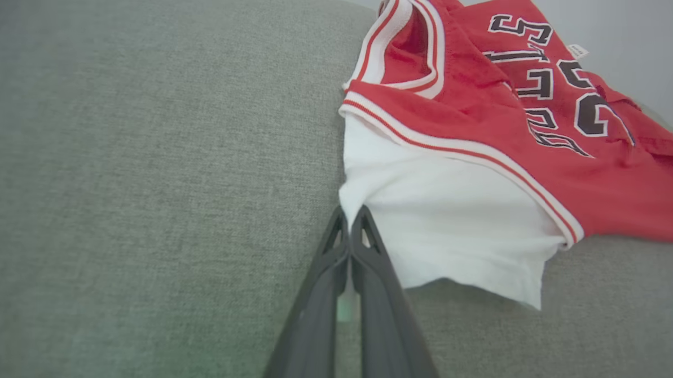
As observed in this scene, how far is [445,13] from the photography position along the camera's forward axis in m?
0.229

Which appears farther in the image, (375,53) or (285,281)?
(375,53)

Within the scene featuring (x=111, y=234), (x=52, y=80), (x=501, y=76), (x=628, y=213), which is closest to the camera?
(x=111, y=234)

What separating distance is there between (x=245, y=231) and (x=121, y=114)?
8.9 centimetres

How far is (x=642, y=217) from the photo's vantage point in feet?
0.618

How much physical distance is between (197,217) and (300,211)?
44 mm

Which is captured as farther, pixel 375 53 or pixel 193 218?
pixel 375 53

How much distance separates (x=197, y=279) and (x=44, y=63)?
0.498 feet

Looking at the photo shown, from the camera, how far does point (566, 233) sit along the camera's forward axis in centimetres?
14.4

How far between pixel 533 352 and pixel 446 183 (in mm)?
93

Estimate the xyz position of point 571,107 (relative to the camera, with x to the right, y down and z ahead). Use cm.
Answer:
(20.3, -7.0, 22.8)

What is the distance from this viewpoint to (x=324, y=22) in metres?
0.248

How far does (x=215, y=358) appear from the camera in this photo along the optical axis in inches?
3.91

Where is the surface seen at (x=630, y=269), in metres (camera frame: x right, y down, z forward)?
(0.199, 0.055, 0.174)

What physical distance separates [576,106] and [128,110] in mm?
325

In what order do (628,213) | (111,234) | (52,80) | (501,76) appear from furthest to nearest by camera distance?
(501,76)
(628,213)
(52,80)
(111,234)

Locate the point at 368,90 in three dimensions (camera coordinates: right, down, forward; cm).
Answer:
(1.9, -5.9, 16.5)

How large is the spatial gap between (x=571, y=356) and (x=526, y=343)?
0.095 ft

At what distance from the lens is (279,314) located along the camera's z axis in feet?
0.362

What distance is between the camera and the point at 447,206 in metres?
0.133

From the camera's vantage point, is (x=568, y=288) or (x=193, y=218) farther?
(x=568, y=288)

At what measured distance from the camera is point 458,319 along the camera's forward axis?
0.421ft

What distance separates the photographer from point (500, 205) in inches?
5.53
